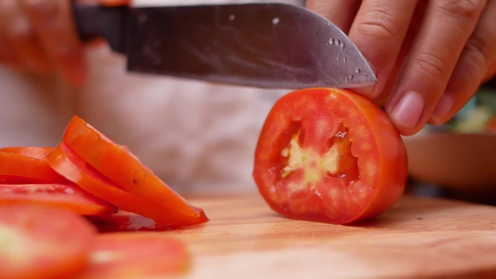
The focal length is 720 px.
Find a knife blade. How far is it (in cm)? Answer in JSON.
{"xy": [231, 45], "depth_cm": 30.6}
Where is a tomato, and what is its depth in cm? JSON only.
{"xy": [113, 192], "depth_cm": 23.6}
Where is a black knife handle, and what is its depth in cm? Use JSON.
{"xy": [102, 24], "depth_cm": 36.5}
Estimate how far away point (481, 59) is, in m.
0.282
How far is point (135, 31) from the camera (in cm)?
35.2
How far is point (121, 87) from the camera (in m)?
0.460
